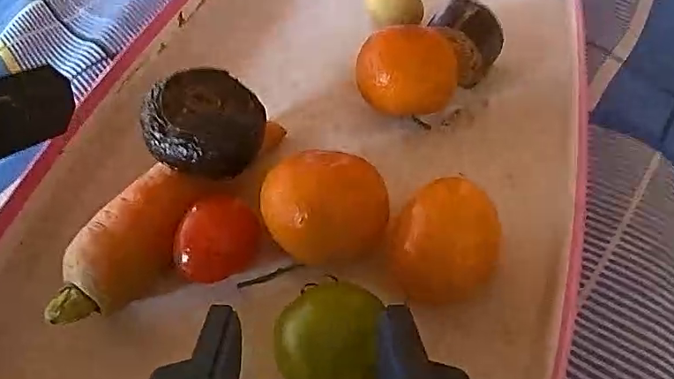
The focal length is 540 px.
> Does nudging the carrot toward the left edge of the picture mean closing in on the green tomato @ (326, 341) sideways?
no
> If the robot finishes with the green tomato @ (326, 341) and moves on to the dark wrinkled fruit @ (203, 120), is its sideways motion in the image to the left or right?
left
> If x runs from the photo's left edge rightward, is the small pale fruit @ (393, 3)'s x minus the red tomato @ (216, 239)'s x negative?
no
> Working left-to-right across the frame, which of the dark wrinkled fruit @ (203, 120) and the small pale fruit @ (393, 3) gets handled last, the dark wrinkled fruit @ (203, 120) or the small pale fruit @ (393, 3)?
the small pale fruit
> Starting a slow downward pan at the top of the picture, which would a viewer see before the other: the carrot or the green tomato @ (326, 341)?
the carrot
